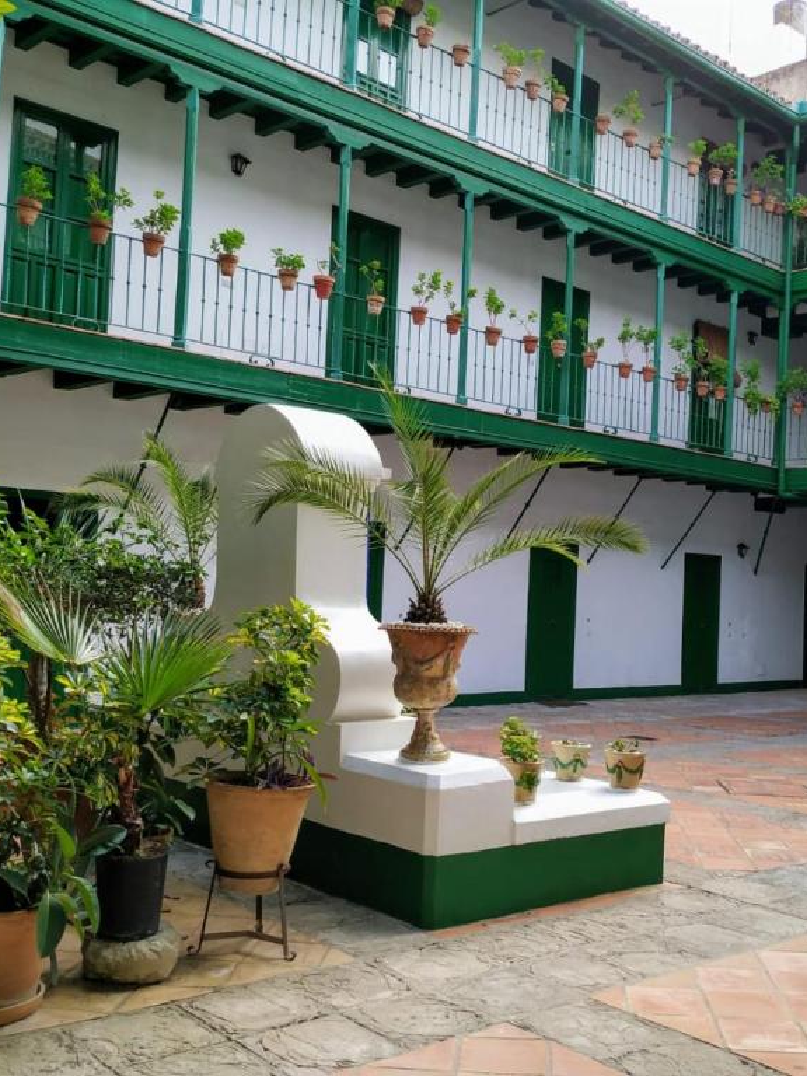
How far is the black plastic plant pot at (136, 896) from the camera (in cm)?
444.5
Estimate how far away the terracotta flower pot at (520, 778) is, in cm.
588.7
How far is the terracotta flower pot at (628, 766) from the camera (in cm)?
623.4
